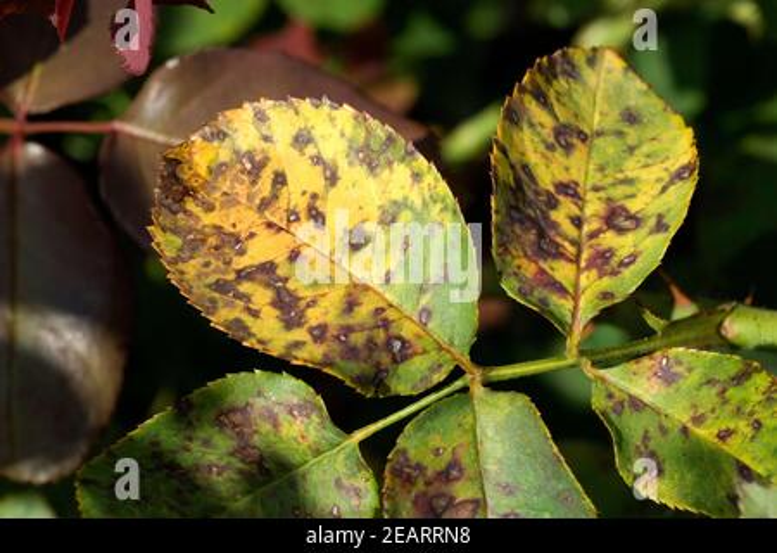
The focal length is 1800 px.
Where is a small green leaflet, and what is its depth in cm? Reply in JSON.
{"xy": [237, 458], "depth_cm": 23.0}
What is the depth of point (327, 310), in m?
0.231
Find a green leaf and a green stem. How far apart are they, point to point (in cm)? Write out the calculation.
Green leaf: at (320, 242), depth: about 23.0 cm
Green stem: at (601, 358), depth: about 23.4 cm
Difference across the image: about 3.9 cm
Depth difference = 23.4 - 23.0 = 0.4 cm
Total distance = sqrt(difference across the image^2 + depth difference^2) = sqrt(3.9^2 + 0.4^2) = 3.9 cm
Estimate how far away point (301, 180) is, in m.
0.228
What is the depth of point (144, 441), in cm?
23.2
